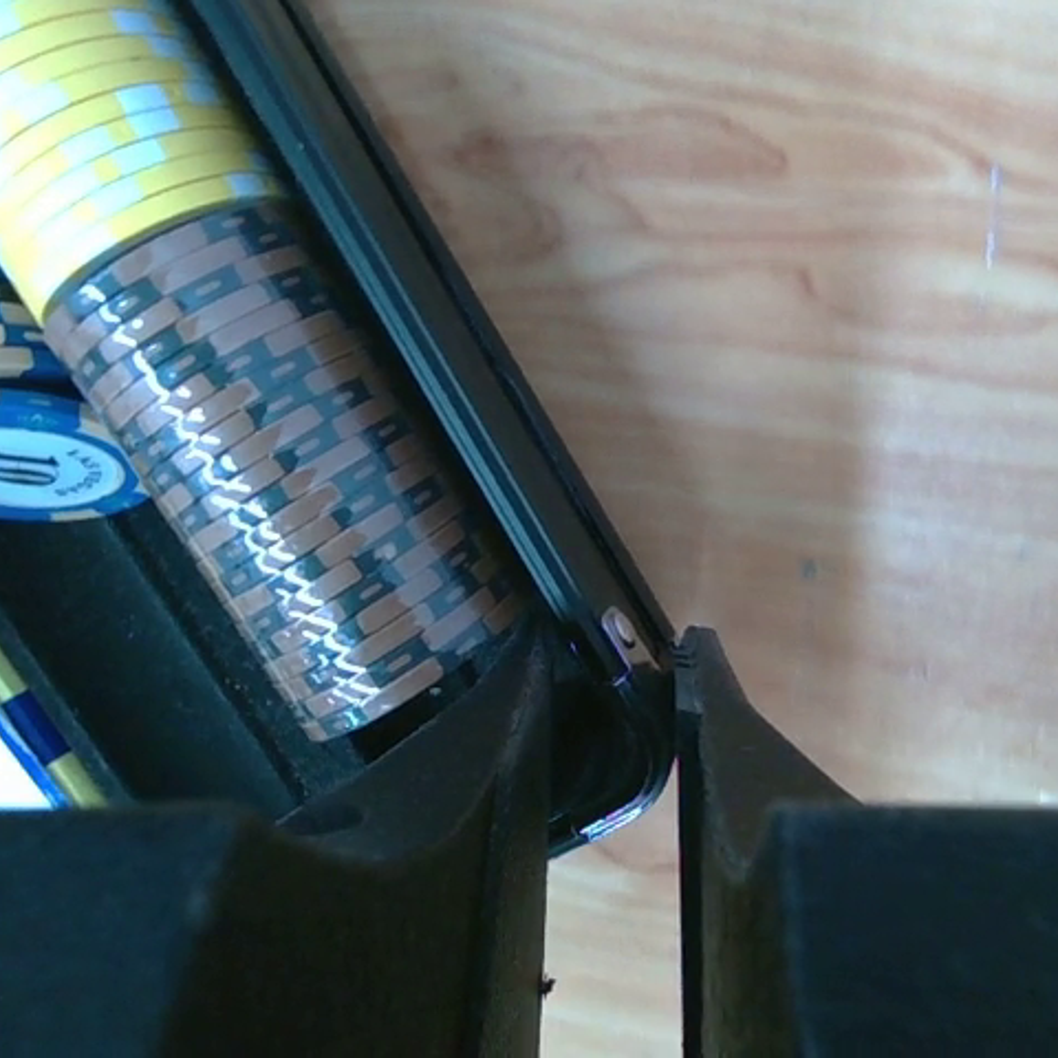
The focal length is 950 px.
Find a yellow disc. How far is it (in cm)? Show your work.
Pixel: (65, 252)
Endpoints: (19, 288), (246, 175)
Apparent size = sqrt((246 - 19)^2 + (288 - 175)^2) = 254 px
Real size ≈ 3.2 cm
Depth = focal length * real size / apparent size = 950 * 3.2 / 254 = 12.0 cm
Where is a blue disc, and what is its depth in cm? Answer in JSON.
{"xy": [1, 452], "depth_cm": 14.0}
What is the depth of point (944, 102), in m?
0.144
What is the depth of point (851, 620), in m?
0.165
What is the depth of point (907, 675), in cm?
16.6
